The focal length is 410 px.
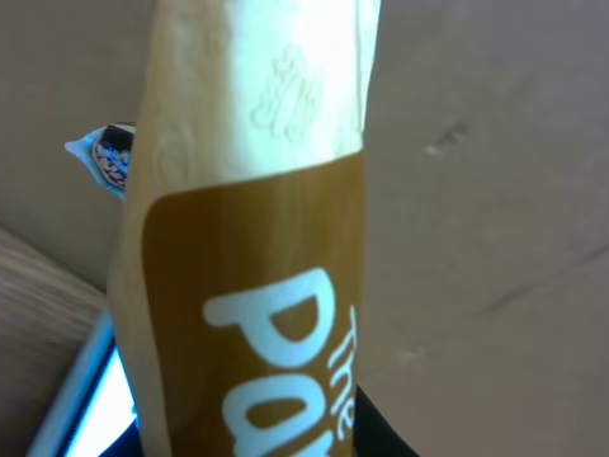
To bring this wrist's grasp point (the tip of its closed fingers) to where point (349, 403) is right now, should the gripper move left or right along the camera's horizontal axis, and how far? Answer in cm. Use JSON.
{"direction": "right", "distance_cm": 1.6}

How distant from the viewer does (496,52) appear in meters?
0.17

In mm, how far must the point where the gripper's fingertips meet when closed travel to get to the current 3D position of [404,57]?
146

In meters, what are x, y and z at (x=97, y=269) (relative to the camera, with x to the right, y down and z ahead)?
(-0.151, 0.030, 0.286)

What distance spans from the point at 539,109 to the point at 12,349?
0.968ft

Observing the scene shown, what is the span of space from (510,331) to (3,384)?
293 millimetres

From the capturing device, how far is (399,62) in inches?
7.10

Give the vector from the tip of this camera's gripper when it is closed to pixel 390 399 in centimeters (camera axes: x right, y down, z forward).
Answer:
(7.3, 9.5, 22.4)

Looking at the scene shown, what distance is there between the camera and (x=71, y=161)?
0.791 ft

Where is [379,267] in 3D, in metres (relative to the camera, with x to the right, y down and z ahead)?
(0.043, 0.023, 0.247)

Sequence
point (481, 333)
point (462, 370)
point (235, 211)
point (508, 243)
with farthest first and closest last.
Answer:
point (462, 370)
point (481, 333)
point (508, 243)
point (235, 211)

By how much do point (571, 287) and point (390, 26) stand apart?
0.17m

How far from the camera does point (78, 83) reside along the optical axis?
0.21m

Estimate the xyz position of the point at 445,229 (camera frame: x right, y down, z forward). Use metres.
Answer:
(0.074, 0.000, 0.224)

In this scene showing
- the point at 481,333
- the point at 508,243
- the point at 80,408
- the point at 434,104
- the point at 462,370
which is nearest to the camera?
the point at 80,408

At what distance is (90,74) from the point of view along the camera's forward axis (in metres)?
0.21

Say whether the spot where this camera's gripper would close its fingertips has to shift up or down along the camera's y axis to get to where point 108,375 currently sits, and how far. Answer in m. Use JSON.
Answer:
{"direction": "down", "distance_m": 0.030}

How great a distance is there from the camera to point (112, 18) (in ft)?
0.62

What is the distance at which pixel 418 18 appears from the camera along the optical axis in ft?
0.56

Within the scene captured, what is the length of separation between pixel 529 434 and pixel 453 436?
52mm

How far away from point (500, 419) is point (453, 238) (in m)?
0.17

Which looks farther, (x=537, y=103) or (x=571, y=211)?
(x=571, y=211)

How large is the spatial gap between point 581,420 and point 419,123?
0.24m

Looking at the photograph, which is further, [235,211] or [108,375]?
[108,375]

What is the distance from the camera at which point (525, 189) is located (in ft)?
0.67

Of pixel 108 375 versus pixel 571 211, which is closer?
pixel 108 375

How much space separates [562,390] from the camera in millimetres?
281
